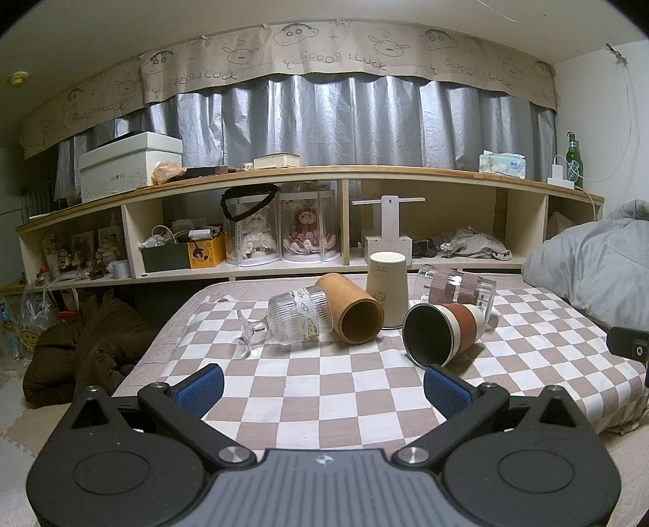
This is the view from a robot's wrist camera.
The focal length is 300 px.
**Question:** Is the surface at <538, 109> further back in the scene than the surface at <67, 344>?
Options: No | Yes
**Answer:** Yes

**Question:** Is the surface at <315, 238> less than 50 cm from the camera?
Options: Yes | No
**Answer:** No

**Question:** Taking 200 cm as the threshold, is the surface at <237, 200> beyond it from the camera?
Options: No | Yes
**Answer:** No

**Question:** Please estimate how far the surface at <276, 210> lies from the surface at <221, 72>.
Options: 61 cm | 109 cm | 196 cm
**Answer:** 61 cm

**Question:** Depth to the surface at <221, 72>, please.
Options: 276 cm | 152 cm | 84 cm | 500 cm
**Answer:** 84 cm

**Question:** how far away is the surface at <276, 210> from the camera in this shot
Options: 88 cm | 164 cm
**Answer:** 88 cm

